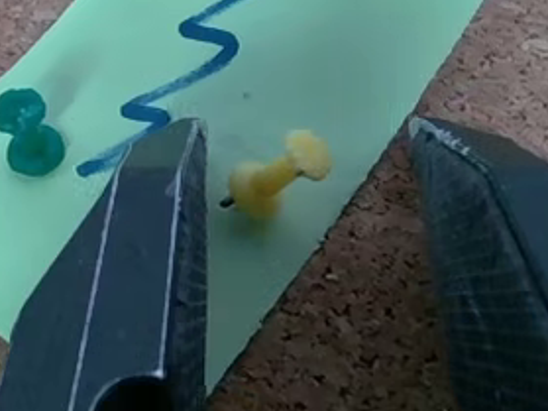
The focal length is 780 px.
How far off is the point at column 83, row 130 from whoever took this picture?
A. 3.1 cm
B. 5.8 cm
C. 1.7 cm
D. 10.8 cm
D
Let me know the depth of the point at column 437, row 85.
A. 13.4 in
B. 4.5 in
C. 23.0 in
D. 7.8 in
B
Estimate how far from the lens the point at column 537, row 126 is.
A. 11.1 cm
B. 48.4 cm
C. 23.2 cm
A
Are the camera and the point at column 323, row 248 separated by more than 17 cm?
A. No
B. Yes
A
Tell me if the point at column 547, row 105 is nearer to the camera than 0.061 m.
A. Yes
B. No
B
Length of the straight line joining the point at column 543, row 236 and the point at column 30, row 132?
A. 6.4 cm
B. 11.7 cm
A
